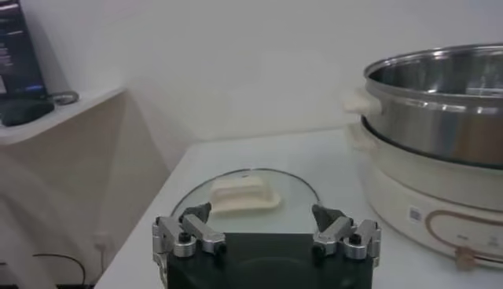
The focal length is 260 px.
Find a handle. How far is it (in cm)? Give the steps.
Location: (360, 104)
Endpoints: (343, 101), (380, 101)
Span in the image = 380 − 343 = 37 px
Actual span ≈ 4.7 cm
Depth = focal length × actual span ÷ span in the image = 260 × 4.7 ÷ 37 = 33.0 cm
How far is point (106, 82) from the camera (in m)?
0.761
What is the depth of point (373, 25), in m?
0.618
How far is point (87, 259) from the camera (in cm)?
115.8
